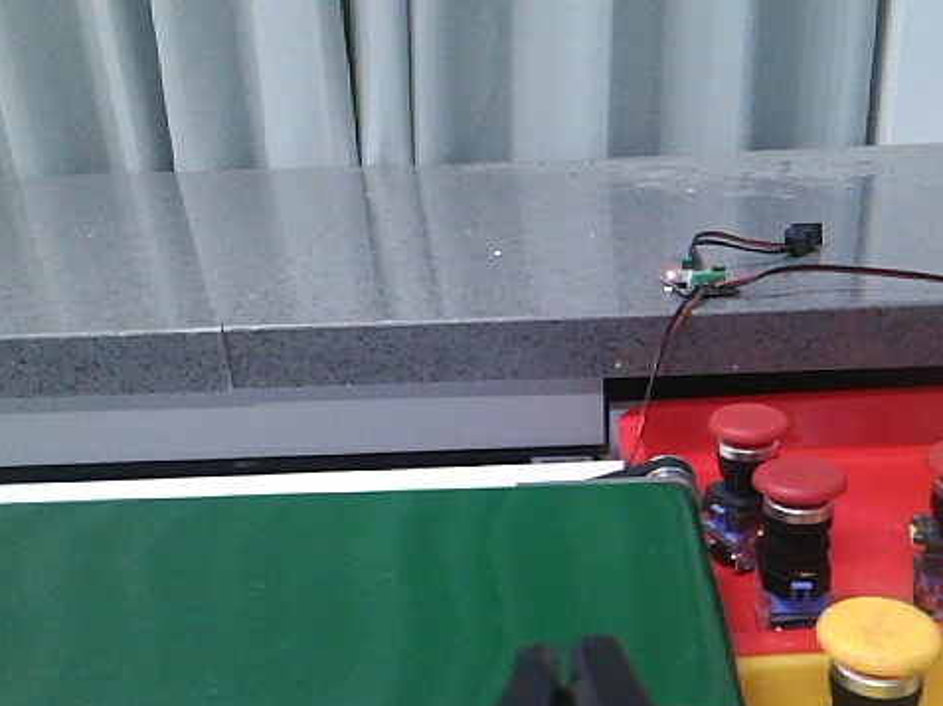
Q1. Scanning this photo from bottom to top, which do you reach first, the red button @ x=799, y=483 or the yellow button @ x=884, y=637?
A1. The yellow button.

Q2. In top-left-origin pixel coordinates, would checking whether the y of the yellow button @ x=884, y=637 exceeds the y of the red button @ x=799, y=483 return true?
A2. Yes.

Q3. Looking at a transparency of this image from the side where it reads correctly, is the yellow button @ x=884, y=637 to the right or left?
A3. Right.

